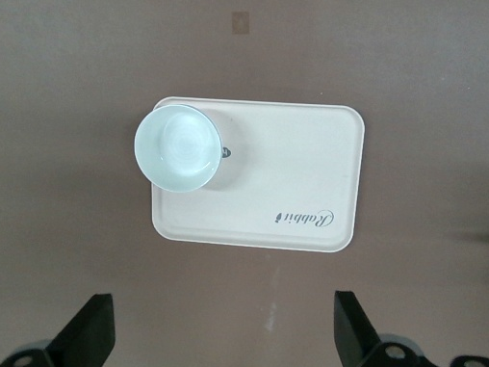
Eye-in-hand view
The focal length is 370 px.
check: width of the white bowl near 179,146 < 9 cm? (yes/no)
no
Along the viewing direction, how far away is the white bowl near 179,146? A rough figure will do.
21 in
